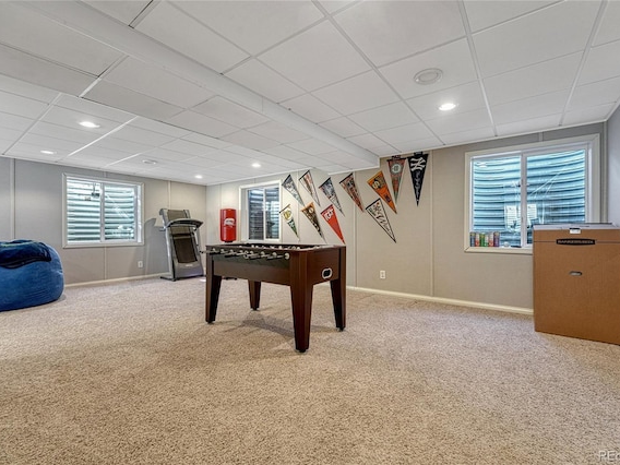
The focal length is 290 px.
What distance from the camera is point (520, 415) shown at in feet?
5.32

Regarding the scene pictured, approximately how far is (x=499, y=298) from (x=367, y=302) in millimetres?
1705

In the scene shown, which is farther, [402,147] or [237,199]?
[237,199]

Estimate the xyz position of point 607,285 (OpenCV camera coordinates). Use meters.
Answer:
(2.72, 0.48, 2.59)

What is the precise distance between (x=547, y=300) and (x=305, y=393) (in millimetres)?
2633

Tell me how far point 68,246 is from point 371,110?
5.95 metres

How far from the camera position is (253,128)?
3.10m

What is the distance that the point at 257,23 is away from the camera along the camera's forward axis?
173 centimetres

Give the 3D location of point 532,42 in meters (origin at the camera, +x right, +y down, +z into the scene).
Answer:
(1.43, -1.22, 1.83)

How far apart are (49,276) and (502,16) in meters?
5.74

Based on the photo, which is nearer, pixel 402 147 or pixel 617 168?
pixel 617 168

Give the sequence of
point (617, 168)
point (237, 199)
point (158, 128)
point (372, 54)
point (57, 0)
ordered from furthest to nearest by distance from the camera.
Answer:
point (237, 199) → point (158, 128) → point (617, 168) → point (372, 54) → point (57, 0)

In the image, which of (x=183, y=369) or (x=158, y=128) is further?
(x=158, y=128)

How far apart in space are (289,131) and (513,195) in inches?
118

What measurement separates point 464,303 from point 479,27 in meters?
3.34

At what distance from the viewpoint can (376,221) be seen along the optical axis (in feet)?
15.8

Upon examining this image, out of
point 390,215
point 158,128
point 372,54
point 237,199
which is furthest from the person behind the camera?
point 237,199

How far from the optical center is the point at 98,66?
1978 mm

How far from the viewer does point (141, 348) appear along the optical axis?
264 cm

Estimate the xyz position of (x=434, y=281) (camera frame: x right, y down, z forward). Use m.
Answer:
(1.84, 0.71, 4.23)

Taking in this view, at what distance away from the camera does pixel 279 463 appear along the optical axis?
133 centimetres

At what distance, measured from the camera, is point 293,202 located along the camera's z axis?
5.96m

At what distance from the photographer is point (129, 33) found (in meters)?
1.84
